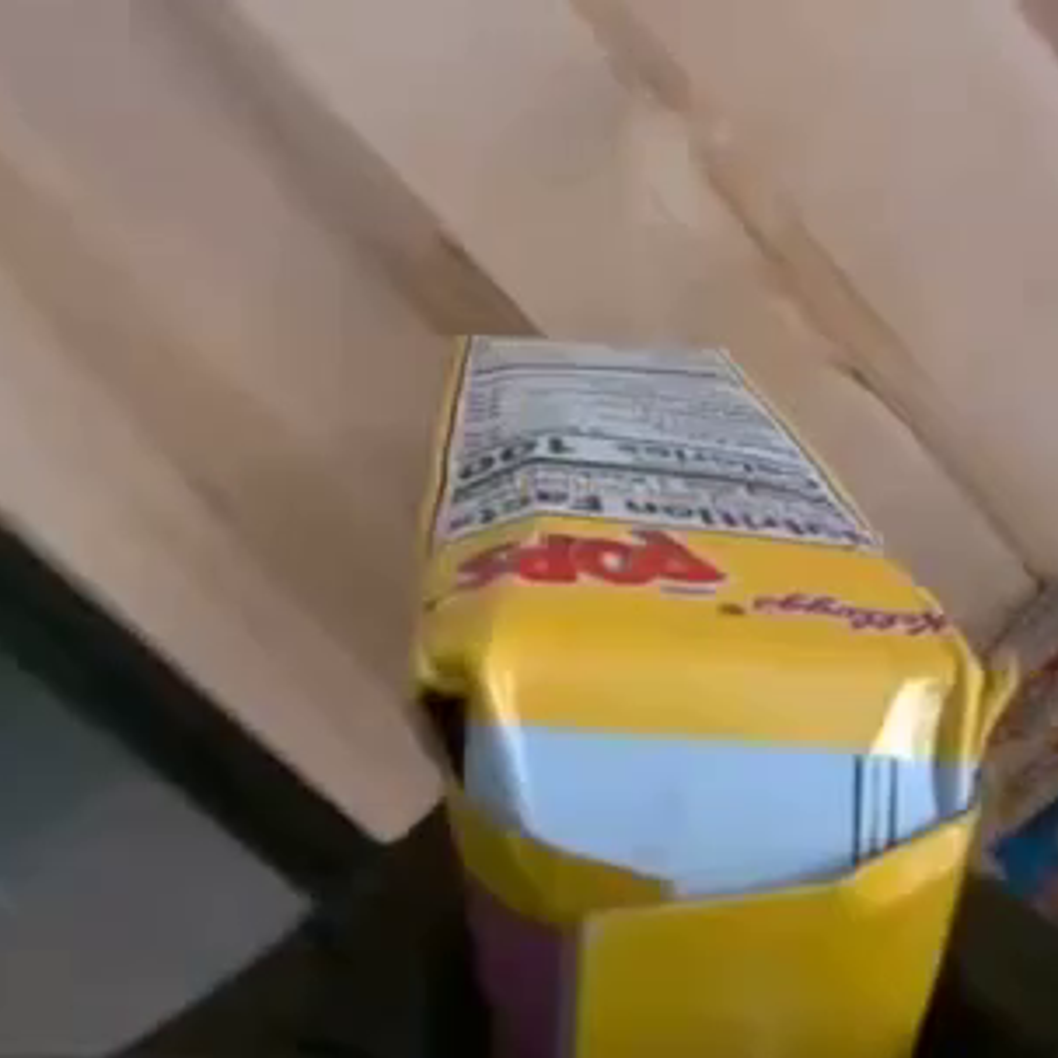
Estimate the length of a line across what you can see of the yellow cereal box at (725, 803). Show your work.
True size ≈ 3.1 cm
Edge pixels: (453, 793), (973, 813)
Size in pixels = √((973 − 453)² + (813 − 793)²) = 520 px
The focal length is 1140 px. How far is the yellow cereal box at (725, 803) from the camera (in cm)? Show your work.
Distance from the camera = focal length × true size ÷ size in pixels = 1140 × 3.1 ÷ 520 = 6.8 cm
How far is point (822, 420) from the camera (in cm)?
20.1
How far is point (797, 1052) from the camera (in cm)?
6.8
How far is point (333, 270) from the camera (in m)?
0.192
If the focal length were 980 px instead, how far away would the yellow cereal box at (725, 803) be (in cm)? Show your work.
Distance from the camera = focal length × true size ÷ size in pixels = 980 × 3.1 ÷ 520 = 5.8 cm
